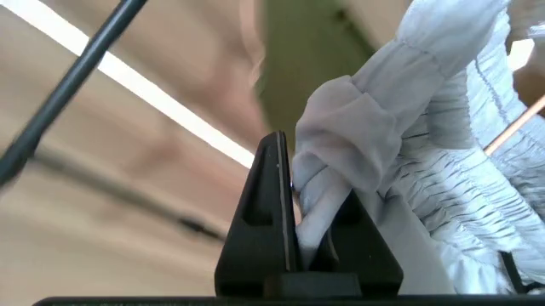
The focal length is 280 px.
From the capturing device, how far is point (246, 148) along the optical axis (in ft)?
2.639
